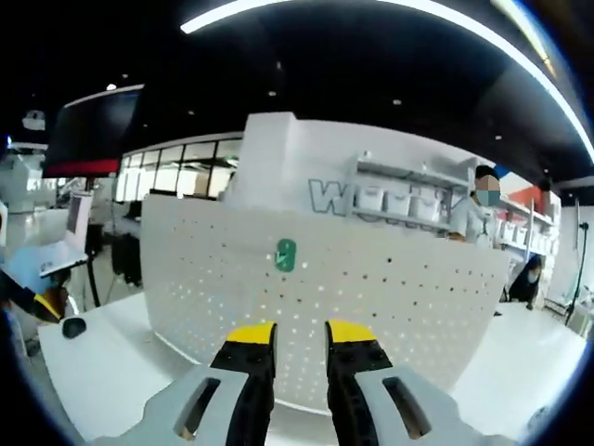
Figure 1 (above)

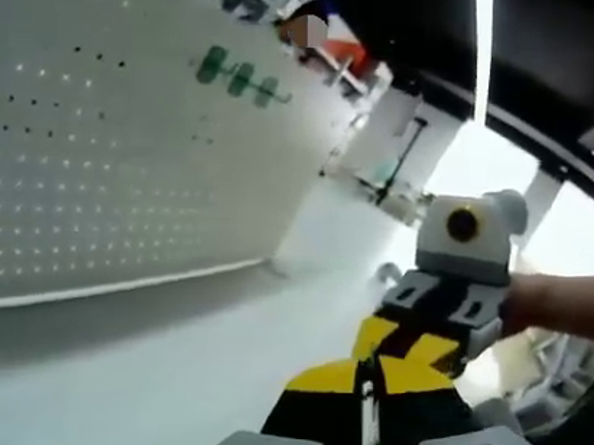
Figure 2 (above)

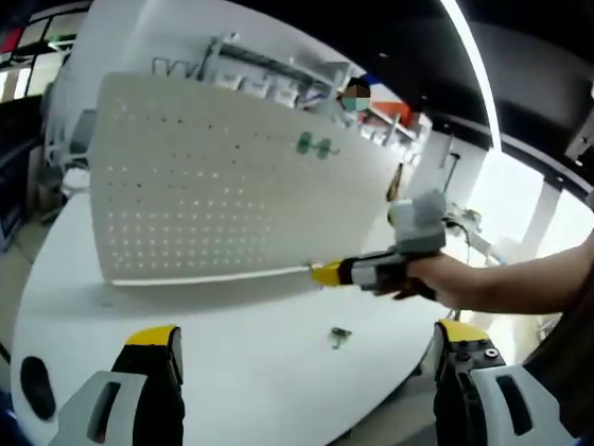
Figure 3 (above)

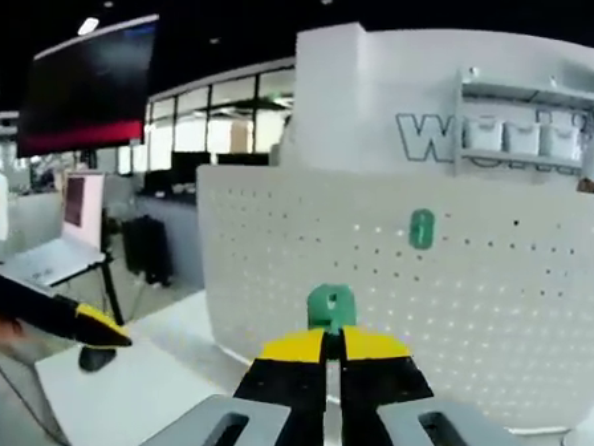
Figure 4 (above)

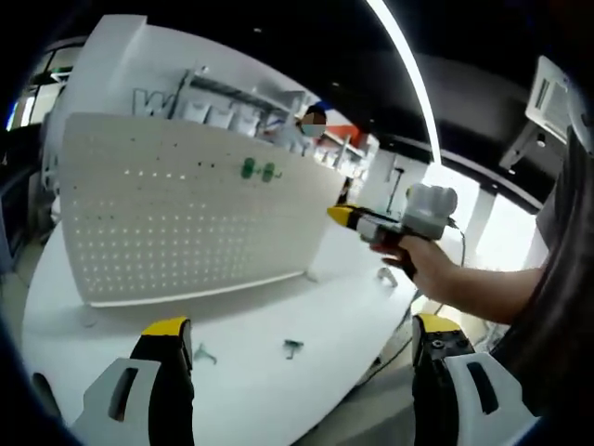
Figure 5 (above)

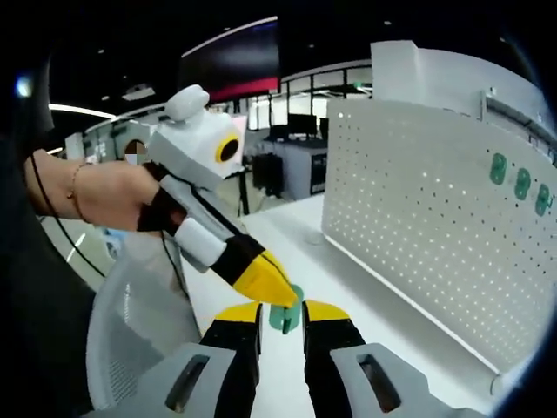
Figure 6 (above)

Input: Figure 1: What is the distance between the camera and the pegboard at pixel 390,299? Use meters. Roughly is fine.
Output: 0.2
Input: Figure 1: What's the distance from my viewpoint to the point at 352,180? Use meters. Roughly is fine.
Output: 2.0
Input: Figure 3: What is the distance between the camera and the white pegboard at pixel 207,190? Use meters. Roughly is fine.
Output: 0.4
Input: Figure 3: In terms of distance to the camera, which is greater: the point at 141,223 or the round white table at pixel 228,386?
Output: point at 141,223
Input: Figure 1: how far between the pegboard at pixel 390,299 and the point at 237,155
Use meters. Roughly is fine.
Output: 3.8
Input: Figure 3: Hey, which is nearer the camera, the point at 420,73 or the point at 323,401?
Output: point at 323,401
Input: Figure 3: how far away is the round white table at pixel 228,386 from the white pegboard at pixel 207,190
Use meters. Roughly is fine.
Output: 0.3
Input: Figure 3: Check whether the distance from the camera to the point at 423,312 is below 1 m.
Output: Yes.
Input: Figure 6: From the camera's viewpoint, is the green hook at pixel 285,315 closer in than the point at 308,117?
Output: Yes.
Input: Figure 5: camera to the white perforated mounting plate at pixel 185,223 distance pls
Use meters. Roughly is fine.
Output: 0.3
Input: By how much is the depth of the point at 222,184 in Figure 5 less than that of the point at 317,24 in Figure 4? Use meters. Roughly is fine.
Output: 2.1
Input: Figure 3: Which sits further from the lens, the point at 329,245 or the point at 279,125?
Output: point at 329,245
